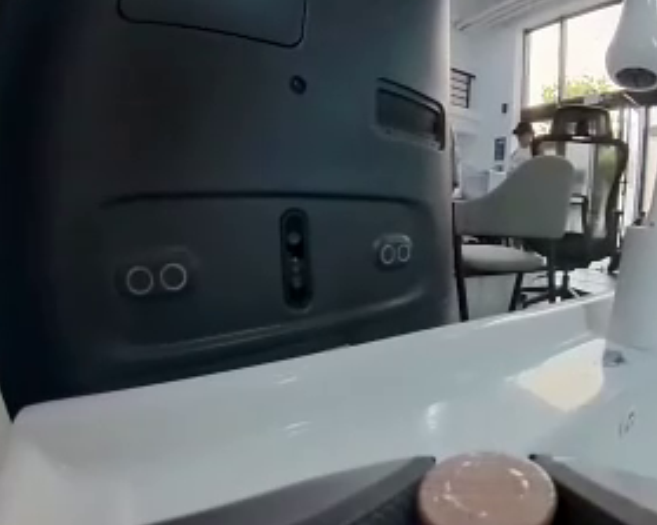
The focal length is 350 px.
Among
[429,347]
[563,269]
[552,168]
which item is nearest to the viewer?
[429,347]

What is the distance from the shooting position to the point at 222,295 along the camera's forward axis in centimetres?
30.6

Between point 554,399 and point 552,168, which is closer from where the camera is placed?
point 554,399

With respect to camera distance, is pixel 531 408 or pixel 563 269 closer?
pixel 531 408

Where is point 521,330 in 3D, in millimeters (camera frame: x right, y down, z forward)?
(152, 56, 252)

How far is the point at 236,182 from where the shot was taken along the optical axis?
304 millimetres

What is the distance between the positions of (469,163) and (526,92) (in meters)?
1.683

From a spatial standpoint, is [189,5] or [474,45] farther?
[474,45]

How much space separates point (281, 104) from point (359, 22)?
127mm

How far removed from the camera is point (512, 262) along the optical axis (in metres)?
1.156

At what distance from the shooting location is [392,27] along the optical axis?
0.356 meters

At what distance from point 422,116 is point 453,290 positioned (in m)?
0.242

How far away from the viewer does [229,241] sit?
306mm

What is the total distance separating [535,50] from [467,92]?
1.523m

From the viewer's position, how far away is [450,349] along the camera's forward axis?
229mm

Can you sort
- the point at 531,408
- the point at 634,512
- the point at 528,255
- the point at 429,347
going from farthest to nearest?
the point at 528,255 > the point at 429,347 > the point at 531,408 > the point at 634,512

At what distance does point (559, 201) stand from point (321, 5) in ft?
3.332

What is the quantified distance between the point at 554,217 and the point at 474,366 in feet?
3.378

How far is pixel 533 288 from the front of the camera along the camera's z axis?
1.984 m

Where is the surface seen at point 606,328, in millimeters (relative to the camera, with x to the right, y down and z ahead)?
(252, 61, 255)

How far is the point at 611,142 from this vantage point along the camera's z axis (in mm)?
1358

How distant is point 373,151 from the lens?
36.4 cm

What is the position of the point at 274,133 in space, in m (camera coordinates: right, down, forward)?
(-0.050, -0.109, 0.312)
